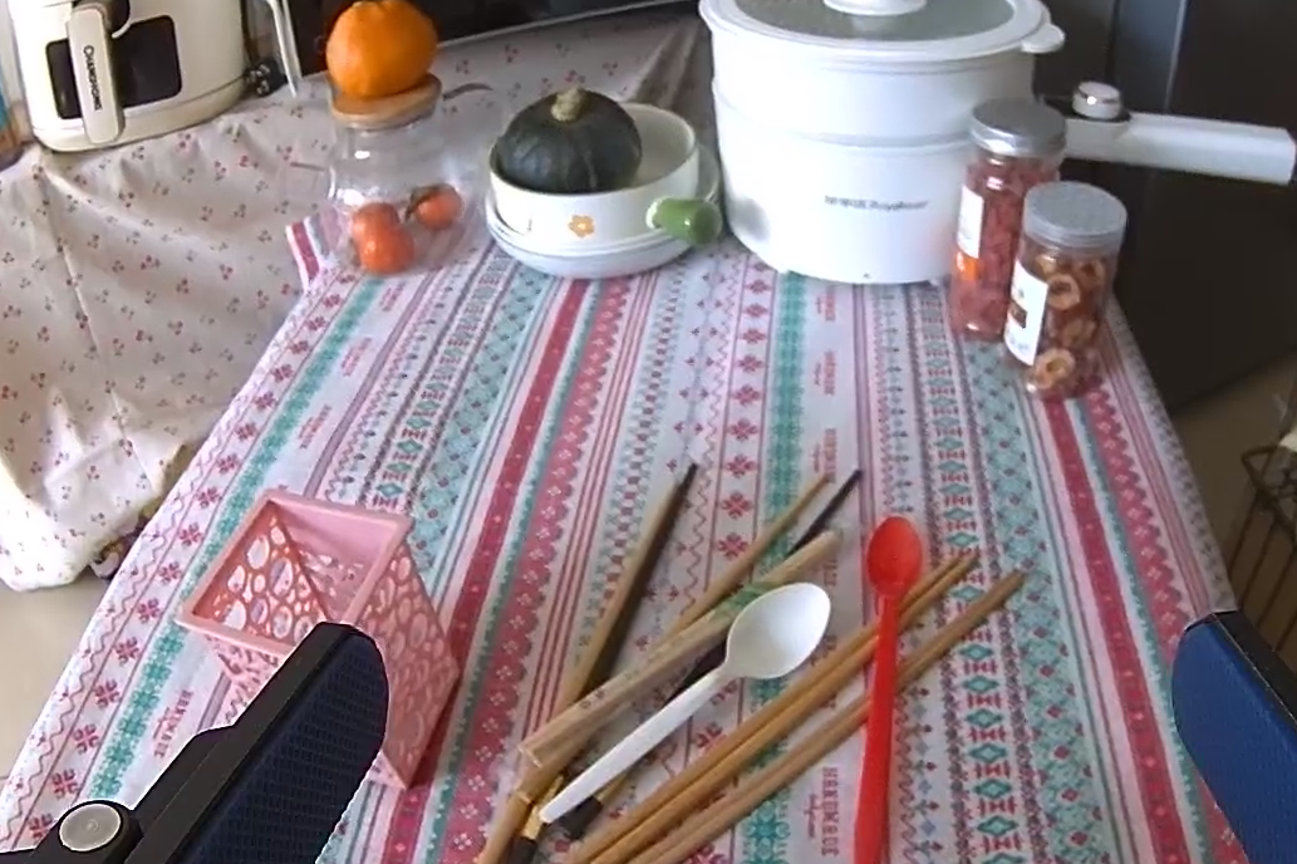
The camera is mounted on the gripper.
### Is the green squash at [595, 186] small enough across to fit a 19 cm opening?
yes

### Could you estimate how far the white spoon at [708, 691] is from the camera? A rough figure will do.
37 cm

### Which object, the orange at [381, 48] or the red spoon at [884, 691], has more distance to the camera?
the orange

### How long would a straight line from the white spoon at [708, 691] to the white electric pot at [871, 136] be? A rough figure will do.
34 cm

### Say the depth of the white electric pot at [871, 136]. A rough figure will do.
56 cm

